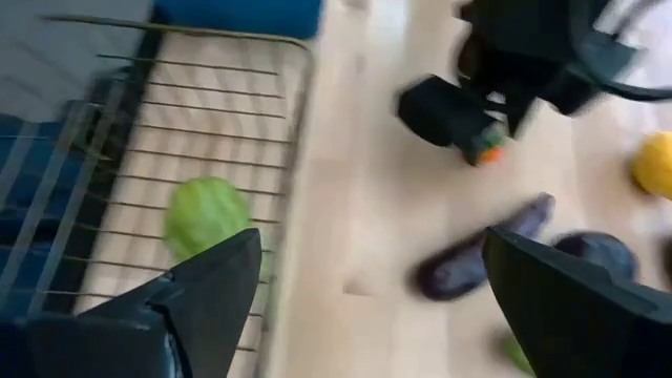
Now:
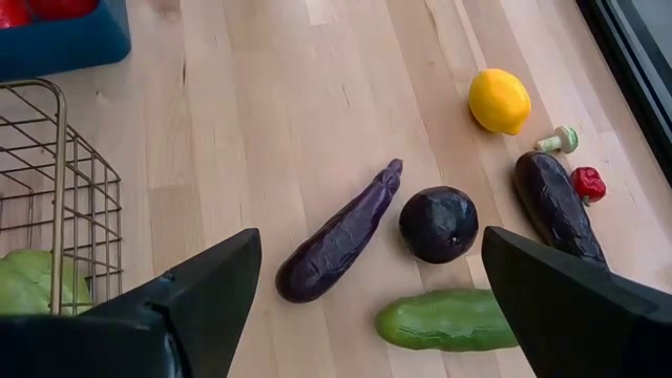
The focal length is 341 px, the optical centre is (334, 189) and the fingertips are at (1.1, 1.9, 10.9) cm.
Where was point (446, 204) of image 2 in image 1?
[606, 248]
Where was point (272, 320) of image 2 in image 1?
[398, 306]
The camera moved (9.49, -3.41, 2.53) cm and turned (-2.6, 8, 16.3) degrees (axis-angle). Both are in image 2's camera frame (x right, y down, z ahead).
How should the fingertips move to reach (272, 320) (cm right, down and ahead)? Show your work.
Match in image 1: (398, 306)
Lens distortion: small
Corrected for the turn = (398, 306) rotated by (2.6, -8, -16.3) degrees = (377, 272)
Shift in x = 377 - 272 = 105 px
Pixels from centre = 377 - 334 = 43 px
Depth = (focal length · move right - pixels from centre · move ahead) / shift = (341 · 9.49 - 43 · 2.53) / 105 = (3236.09 - 108.79) / 105 = 3127.3 / 105 = 29.8 cm
Right of the camera ≈ -5.5 cm
Down from the camera ≈ 11.6 cm
From the fingertips = (right, down, depth) - fingertips = (-5.5, 11.6, 29.8) - (1.1, 1.9, 10.9) = (-6.6, 9.7, 18.9) cm
Between the fingers? no
